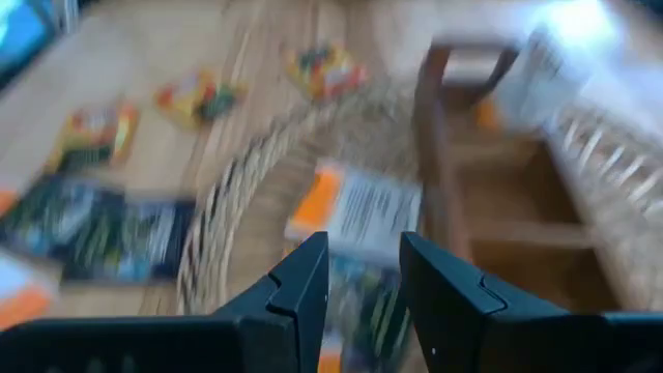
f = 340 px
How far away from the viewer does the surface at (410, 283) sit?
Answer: approximately 9.4 centimetres
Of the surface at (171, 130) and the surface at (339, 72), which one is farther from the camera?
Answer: the surface at (339, 72)
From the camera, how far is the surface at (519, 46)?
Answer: approximately 24.9 centimetres
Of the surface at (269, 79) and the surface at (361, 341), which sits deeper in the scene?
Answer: the surface at (269, 79)
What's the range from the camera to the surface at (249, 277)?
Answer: approximately 20.9 centimetres
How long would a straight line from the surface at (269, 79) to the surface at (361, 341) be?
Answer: approximately 26.6 centimetres
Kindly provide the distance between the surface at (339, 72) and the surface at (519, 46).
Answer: approximately 16.7 centimetres
